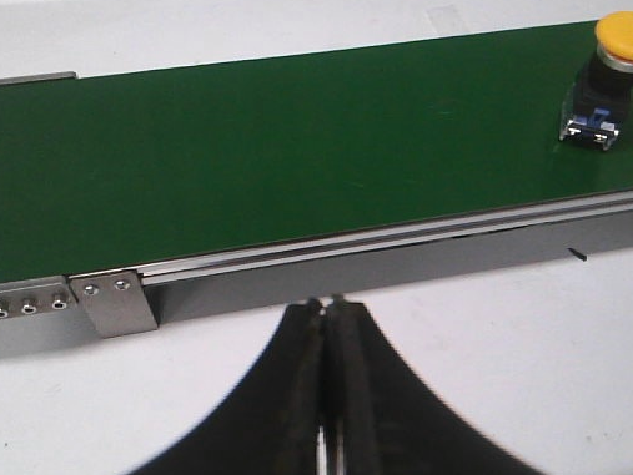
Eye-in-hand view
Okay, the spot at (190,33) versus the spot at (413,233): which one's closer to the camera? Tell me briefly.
The closer one is the spot at (413,233).
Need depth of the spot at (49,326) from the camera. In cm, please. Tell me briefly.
Roughly 37.7 centimetres.
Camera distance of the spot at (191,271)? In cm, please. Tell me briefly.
It's roughly 33.5 centimetres from the lens.
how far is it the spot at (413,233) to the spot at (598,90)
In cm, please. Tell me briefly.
The distance is about 13.6 centimetres.
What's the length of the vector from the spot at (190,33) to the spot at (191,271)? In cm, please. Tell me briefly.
Roughly 28.0 centimetres.
